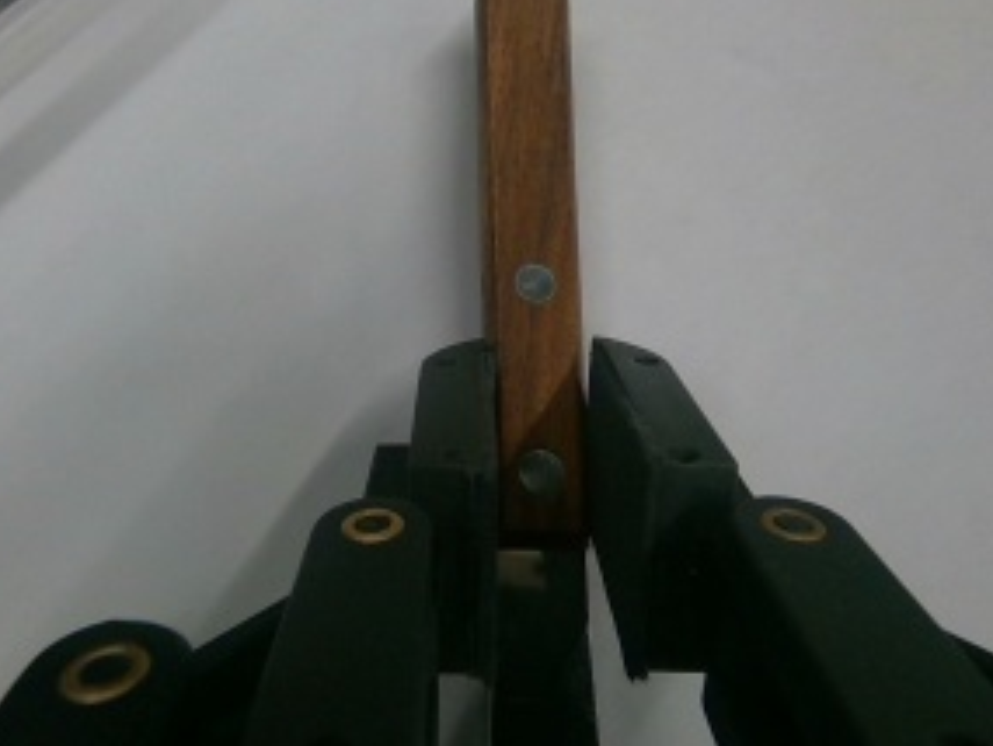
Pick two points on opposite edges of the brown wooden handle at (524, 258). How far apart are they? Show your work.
Real span ≈ 1.1 cm
Edges: (485, 260), (575, 256)
Apparent span = √((575 - 485)² + (260 - 256)²) = 90 px
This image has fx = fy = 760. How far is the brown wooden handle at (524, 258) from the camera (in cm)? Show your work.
Depth = focal length · real span / apparent span = 760 · 1.1 / 90 = 9.3 cm
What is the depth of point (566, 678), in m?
0.08
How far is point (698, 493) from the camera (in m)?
0.07
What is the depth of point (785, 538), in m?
0.07
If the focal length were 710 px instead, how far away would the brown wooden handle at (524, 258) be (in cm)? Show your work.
Depth = focal length · real span / apparent span = 710 · 1.1 / 90 = 8.7 cm
